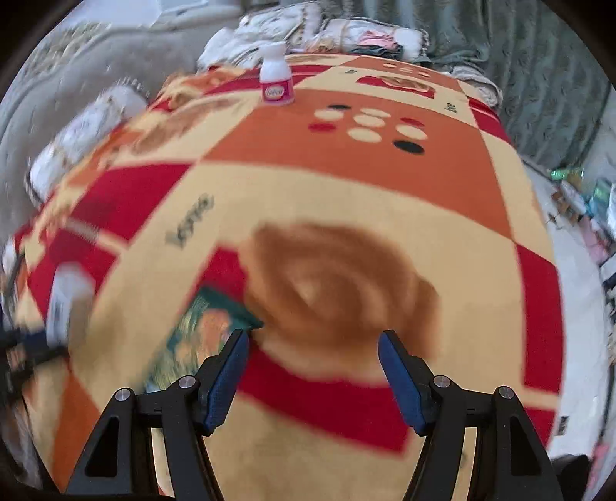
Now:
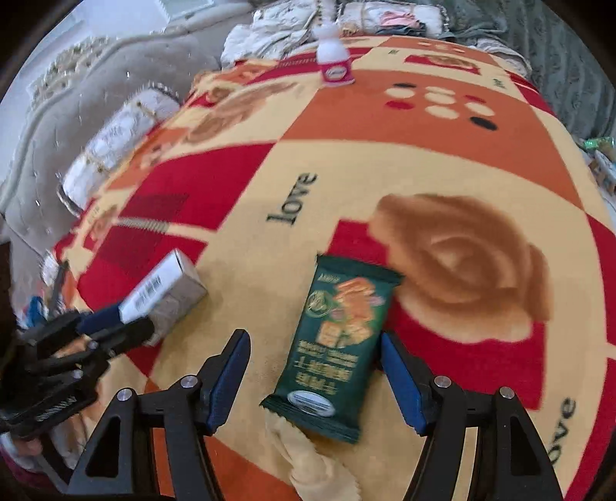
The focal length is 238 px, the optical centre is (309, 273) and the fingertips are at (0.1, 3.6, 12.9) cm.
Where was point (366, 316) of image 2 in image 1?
[214, 344]
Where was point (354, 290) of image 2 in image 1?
[211, 316]
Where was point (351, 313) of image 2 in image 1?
[204, 339]
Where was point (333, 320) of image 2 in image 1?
[189, 344]
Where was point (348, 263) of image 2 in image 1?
[214, 289]
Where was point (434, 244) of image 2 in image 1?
[299, 275]
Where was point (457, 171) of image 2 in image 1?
[352, 197]
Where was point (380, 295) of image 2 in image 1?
[233, 323]
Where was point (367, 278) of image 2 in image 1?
[225, 305]
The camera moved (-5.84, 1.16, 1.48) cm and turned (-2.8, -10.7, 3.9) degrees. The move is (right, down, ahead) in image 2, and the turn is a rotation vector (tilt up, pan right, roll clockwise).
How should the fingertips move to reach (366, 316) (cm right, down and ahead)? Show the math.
Same point in image 1: (214, 344)
Lens distortion: too large to triangulate
Estimated depth ≈ 11.5 cm
Right of the camera = (x − centre x) × depth / focal length = (366 − 309) × 11.5 / 238 = 2.8 cm
Down from the camera = (y − centre y) × depth / focal length = (316 − 273) × 11.5 / 238 = 2.1 cm
From the fingertips = (right, down, depth) − fingertips = (2.8, 2.1, 11.5) − (0.1, 3.6, 12.9) = (2.7, -1.5, -1.4) cm
If I closed now, would that point be between the fingertips? no
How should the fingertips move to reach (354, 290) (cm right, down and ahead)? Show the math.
Same point in image 1: (211, 316)
Lens distortion: too large to triangulate
Estimated depth ≈ 12.2 cm
Right of the camera = (x − centre x) × depth / focal length = (354 − 309) × 12.2 / 238 = 2.3 cm
Down from the camera = (y − centre y) × depth / focal length = (290 − 273) × 12.2 / 238 = 0.9 cm
From the fingertips = (right, down, depth) − fingertips = (2.3, 0.9, 12.2) − (0.1, 3.6, 12.9) = (2.2, -2.7, -0.7) cm
If I closed now, would that point be between the fingertips? no
